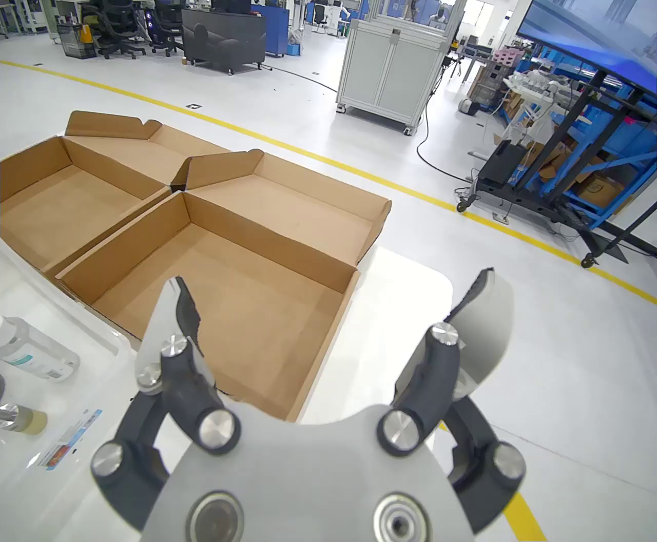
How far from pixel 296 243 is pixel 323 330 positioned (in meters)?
0.134

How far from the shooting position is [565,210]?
1.554m

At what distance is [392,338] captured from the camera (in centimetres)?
35.7

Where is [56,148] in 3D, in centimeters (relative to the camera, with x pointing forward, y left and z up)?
(45.7, 53.6, 22.8)

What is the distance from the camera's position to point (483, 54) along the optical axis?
3608mm

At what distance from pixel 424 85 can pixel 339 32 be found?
4268 millimetres

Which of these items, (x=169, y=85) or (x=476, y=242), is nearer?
(x=476, y=242)

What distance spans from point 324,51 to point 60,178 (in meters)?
5.170

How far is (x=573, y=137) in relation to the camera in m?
1.527

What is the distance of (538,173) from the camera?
5.802ft

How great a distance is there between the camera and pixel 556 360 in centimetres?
99.8

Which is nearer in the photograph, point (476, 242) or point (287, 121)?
point (476, 242)

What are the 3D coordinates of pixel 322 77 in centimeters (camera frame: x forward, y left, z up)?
(310.8, -3.1, 238.0)

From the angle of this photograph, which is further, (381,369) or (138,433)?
(381,369)

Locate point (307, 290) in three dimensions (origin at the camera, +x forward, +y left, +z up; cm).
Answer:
(39.3, 2.0, -4.8)

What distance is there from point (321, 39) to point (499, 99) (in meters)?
3.959

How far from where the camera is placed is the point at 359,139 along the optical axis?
207.9cm

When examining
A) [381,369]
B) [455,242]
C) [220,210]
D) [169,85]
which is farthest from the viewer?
[169,85]

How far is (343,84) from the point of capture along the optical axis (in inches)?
86.33

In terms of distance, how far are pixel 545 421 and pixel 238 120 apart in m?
2.636

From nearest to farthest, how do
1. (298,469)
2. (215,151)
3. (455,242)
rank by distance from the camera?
(298,469) → (215,151) → (455,242)

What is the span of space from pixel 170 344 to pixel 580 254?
232.2 centimetres

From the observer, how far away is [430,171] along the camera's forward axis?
189.8 cm
